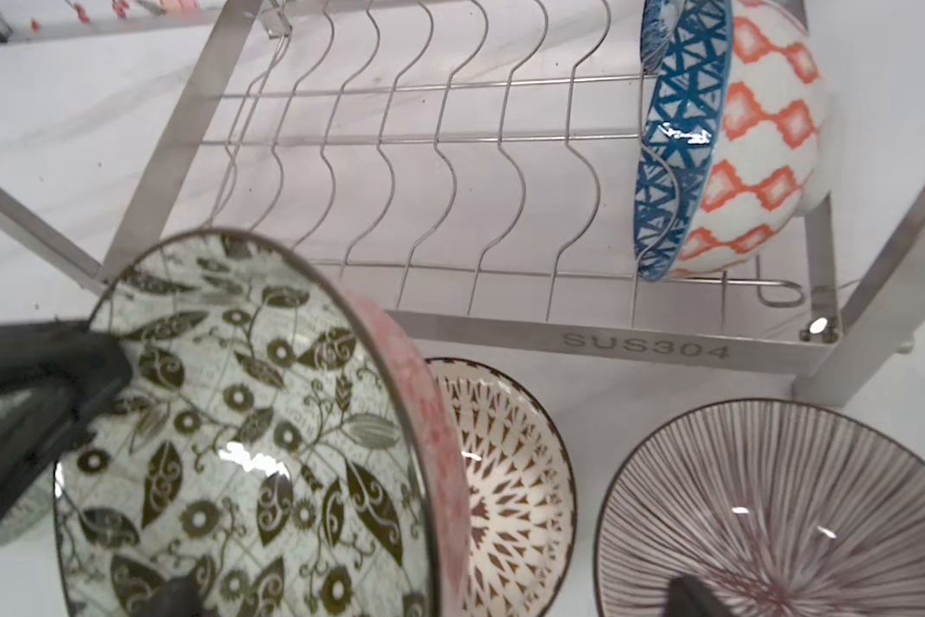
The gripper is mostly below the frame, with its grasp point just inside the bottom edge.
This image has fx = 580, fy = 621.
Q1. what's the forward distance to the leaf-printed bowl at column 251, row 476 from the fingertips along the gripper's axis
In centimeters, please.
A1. 6.7

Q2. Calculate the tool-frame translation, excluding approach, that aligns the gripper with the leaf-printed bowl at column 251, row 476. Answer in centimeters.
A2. 5.0 to the left / 3.8 down

